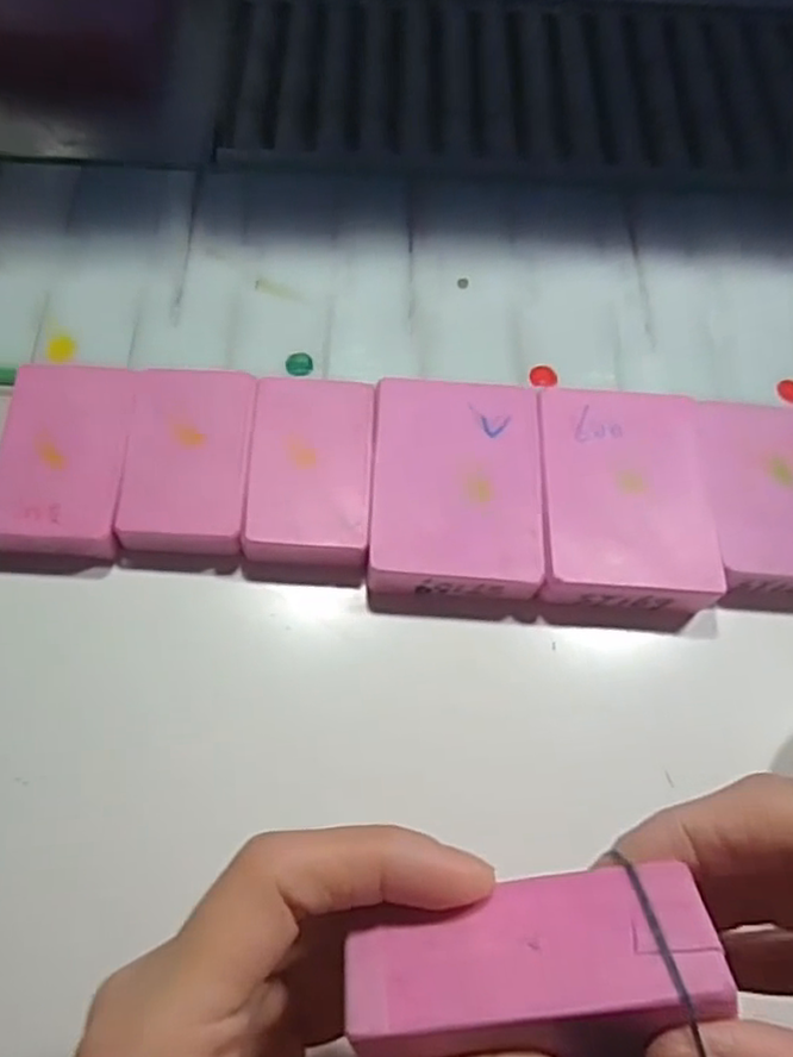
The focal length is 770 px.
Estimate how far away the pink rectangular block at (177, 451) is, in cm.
27.6
